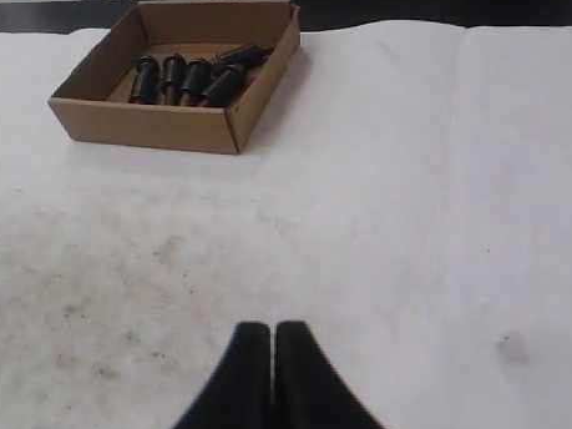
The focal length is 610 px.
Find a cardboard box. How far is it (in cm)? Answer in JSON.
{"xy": [161, 28], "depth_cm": 56.5}
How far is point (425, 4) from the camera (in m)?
0.54
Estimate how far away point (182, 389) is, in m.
0.31
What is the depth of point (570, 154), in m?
0.38
